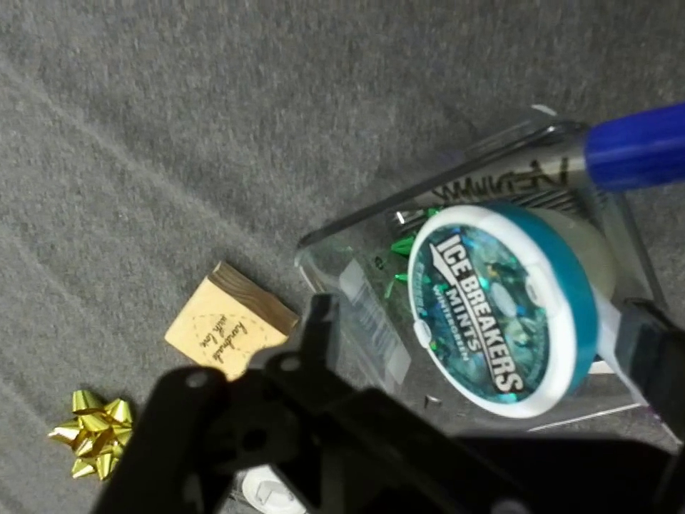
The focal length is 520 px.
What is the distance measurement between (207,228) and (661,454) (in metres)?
0.235

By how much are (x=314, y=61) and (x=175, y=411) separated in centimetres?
17.0

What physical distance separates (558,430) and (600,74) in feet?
0.624

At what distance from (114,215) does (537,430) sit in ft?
0.855

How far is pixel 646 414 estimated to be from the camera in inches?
10.35

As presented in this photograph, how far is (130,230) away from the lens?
0.966 feet

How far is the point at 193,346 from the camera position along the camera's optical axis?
0.287 metres

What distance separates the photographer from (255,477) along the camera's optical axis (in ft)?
1.114

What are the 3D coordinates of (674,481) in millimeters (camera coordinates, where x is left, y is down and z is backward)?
(-47, 32, -71)

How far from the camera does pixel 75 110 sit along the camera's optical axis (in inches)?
10.54

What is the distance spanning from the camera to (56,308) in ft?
1.107

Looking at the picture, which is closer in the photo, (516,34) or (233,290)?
(516,34)

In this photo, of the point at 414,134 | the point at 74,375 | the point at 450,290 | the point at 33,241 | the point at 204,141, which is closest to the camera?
the point at 450,290

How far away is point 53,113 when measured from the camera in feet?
0.893

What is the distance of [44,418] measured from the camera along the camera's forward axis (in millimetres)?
393

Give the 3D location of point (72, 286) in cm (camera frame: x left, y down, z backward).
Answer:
(15.9, 1.8, -32.5)

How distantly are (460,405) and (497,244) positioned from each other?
161mm

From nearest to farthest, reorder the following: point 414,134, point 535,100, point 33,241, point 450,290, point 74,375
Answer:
point 450,290 → point 535,100 → point 414,134 → point 33,241 → point 74,375

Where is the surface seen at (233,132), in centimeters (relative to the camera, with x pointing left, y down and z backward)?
(5.0, -5.8, -25.1)

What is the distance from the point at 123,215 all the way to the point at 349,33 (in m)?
0.157

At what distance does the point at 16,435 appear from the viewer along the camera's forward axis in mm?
413

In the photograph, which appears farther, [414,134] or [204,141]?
[204,141]

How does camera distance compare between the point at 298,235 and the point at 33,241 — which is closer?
the point at 298,235
